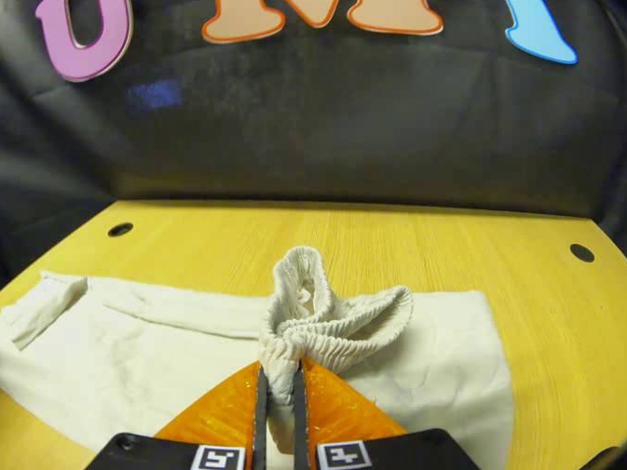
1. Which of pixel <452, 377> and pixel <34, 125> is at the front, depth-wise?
pixel <452, 377>
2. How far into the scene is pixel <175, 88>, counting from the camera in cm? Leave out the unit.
40.2
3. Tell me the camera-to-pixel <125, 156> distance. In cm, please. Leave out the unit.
49.8
